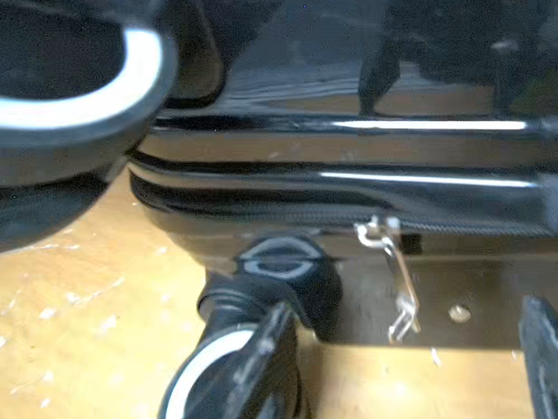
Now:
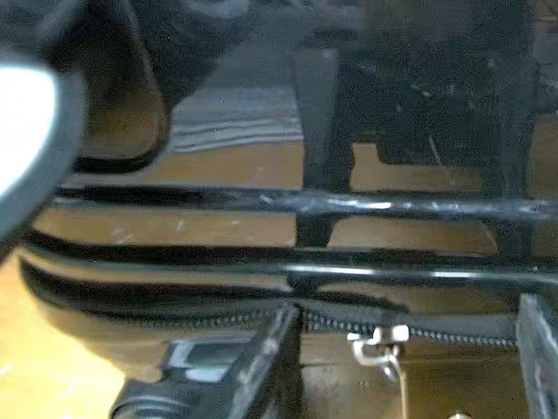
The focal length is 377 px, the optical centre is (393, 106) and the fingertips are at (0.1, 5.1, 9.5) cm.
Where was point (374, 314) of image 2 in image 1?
[379, 211]
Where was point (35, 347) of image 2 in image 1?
[138, 266]
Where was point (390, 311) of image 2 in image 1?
[392, 209]
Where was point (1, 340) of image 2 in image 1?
[114, 261]
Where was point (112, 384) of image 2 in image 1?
[197, 285]
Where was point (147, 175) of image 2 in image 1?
[214, 108]
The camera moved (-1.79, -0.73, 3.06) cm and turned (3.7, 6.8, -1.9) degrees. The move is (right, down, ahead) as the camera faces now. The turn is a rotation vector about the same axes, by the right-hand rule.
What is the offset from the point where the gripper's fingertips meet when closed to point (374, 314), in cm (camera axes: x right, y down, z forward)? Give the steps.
In image 1: (379, 211)
Lens distortion: small
Without the rotation = (379, 211) rotated by (-3.7, -6.8, 1.9) degrees = (329, 238)
Parallax in y = 238 - 314 = -76 px
Pixels from centre = 238 - 106 = 132 px
Depth = (focal length * move down - pixels from centre * move ahead) / parallax = (377 * (-0.73) - 132 * 3.06) / (-76) = (-275.21 - 403.92) / (-76) = -679.13 / (-76) = 8.9 cm
Right of the camera ≈ -0.4 cm
Down from the camera ≈ 4.6 cm
From the fingertips = (right, down, depth) - fingertips = (-0.4, 4.6, 8.9) - (0.1, 5.1, 9.5) = (-0.5, -0.5, -0.6) cm
Would closing now pinch that exact spot? yes
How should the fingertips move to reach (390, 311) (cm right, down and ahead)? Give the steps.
In image 1: (392, 209)
Lens distortion: small
Without the rotation = (392, 209) rotated by (-3.7, -6.8, 1.9) degrees = (343, 236)
Parallax in y = 236 - 311 = -75 px
Pixels from centre = 236 - 106 = 130 px
Depth = (focal length * move down - pixels from centre * move ahead) / parallax = (377 * (-0.73) - 130 * 3.06) / (-75) = (-275.21 - 397.8) / (-75) = -673.01 / (-75) = 9.0 cm
Right of the camera ≈ -0.1 cm
Down from the camera ≈ 4.6 cm
From the fingertips = (right, down, depth) - fingertips = (-0.1, 4.6, 9.0) - (0.1, 5.1, 9.5) = (-0.2, -0.5, -0.5) cm
Would closing now pinch that exact spot? yes
